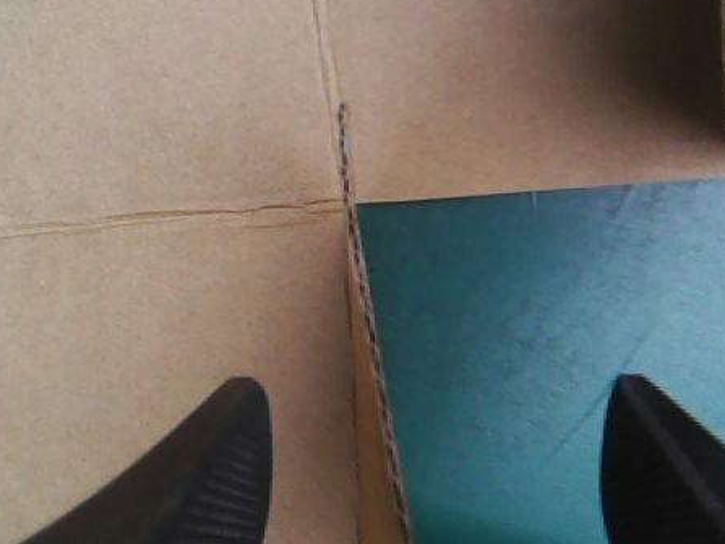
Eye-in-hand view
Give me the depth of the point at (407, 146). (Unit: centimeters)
The depth is 19.9 centimeters.
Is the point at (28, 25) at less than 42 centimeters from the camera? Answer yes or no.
Yes.
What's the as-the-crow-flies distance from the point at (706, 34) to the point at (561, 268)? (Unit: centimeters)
Around 6.6 centimeters, point to point.
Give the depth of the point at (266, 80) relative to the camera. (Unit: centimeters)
Estimated at 20.0 centimeters.
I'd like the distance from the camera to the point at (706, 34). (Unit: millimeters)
Estimated at 185 millimeters.
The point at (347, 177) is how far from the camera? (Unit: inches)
It's 8.0 inches away.
